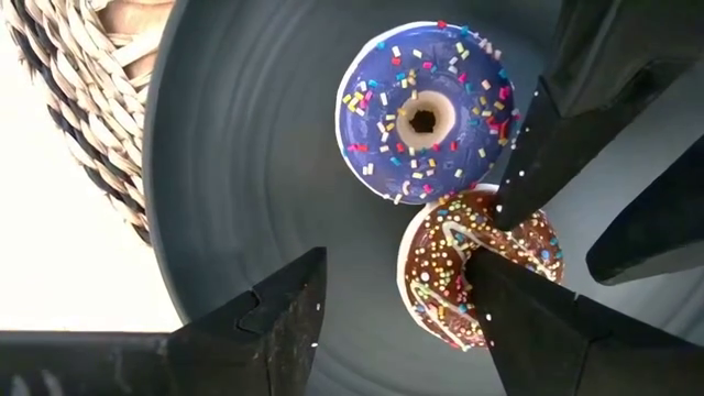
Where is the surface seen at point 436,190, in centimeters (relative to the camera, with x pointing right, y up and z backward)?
(2.1, 0.3, -9.5)

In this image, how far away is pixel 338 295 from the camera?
11.1 centimetres

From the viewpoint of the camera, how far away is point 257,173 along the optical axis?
0.331 ft

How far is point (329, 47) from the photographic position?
3.86 inches

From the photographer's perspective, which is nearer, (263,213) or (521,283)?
(521,283)

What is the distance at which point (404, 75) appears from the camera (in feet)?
0.290

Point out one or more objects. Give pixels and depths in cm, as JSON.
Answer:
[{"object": "black plate", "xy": [230, 165], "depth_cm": 9.8}]

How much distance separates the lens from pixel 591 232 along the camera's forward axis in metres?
0.114

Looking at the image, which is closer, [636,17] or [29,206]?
[636,17]

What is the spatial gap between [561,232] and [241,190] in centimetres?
10.1

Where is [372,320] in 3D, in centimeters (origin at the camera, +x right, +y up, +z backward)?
(0.5, -3.8, -11.2)

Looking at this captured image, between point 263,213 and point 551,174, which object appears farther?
point 263,213

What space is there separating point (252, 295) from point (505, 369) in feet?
0.198

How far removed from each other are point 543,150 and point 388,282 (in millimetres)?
60

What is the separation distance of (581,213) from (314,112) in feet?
0.294

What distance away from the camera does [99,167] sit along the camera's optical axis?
0.390ft

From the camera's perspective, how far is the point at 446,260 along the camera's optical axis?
0.096 meters

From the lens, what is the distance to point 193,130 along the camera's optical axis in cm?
9.2
